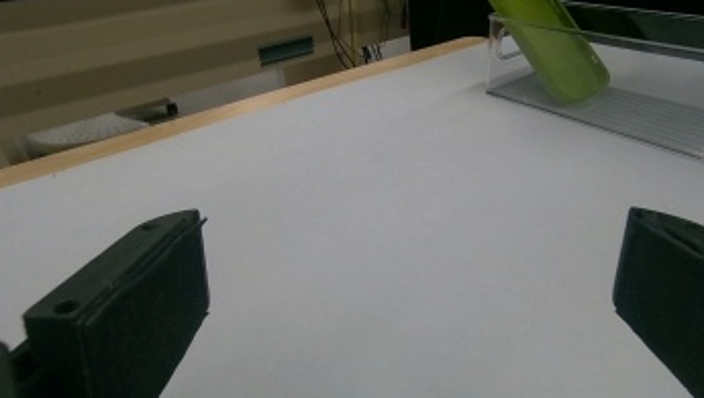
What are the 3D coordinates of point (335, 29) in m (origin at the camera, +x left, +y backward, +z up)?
(0.059, -1.600, 0.612)

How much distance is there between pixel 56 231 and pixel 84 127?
1.669 metres

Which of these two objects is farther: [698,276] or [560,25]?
[560,25]

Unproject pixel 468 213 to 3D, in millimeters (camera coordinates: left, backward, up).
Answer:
(-72, -271, -9)

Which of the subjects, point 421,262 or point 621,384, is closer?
point 621,384

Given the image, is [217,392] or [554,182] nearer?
[217,392]

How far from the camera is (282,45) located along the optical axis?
152.6cm

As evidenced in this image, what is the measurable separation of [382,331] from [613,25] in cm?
36.6

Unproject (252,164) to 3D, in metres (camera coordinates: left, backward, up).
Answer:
(0.078, -0.347, 0.027)

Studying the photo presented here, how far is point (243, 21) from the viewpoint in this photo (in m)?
1.413

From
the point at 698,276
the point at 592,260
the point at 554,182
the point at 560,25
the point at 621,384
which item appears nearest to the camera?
the point at 698,276

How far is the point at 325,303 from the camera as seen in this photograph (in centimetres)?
21.7

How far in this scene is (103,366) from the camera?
2.41 inches

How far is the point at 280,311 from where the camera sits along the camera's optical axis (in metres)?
0.215

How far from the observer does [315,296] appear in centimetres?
22.1

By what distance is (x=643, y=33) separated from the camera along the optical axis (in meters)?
0.375

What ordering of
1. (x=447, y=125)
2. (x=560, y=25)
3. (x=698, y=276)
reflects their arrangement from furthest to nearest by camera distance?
(x=560, y=25) > (x=447, y=125) > (x=698, y=276)

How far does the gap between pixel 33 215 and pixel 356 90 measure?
30.3 cm

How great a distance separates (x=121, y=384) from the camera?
0.065 metres

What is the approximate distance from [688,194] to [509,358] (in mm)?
183

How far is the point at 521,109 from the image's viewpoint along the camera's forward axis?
400 millimetres

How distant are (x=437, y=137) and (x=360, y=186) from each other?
96mm

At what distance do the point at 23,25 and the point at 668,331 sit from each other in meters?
1.419
